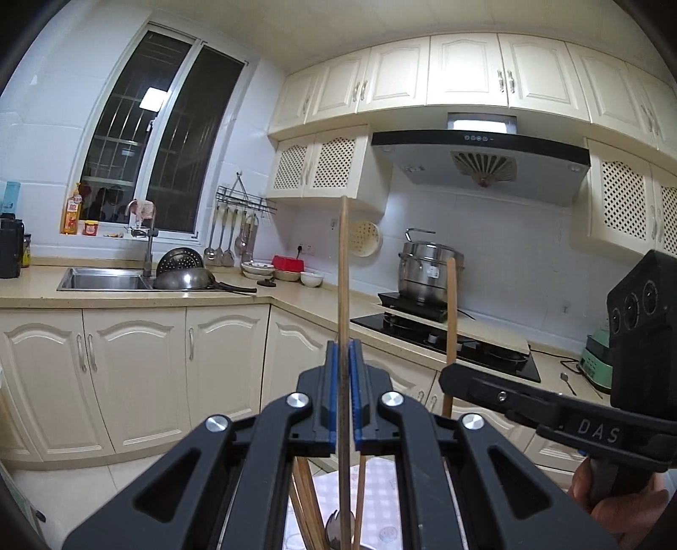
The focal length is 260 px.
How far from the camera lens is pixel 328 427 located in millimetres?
70

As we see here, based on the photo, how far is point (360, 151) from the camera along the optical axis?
4.059 feet

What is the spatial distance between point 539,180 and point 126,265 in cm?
201.1

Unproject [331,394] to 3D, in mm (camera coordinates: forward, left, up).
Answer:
(84, 3, -38)

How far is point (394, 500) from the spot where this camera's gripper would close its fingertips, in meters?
0.356

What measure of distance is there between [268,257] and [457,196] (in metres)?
1.334

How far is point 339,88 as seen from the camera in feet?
3.881

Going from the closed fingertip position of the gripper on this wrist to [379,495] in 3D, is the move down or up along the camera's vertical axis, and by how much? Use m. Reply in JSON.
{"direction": "down", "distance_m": 0.299}

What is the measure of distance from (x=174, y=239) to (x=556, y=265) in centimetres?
208.8

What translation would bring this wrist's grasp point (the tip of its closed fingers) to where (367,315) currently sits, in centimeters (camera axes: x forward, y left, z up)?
(103.4, -11.8, -11.1)

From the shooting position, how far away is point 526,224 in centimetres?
105.4

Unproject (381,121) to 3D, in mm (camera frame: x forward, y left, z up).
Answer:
(1147, -207, 833)

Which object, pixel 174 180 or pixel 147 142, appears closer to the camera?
pixel 147 142

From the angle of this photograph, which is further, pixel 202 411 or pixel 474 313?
pixel 474 313

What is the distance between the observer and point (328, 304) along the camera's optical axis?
51.30 inches

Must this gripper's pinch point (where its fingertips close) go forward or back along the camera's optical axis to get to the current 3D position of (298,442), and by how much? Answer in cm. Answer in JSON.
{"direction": "back", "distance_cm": 6.6}

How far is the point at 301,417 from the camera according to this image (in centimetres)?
7.4

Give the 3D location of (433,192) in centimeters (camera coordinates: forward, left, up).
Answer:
(133.9, -52.1, 50.9)

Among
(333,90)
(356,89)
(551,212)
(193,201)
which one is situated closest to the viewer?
(551,212)

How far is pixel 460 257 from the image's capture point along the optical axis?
1005mm

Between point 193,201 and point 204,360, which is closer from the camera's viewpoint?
point 204,360

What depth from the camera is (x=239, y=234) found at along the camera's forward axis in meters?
1.613

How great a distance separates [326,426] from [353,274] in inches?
62.01

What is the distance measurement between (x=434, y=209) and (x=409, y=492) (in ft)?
4.811

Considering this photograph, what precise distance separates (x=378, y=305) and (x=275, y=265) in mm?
770

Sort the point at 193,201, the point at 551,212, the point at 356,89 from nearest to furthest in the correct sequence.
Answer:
the point at 551,212 < the point at 356,89 < the point at 193,201

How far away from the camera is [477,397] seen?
0.261ft
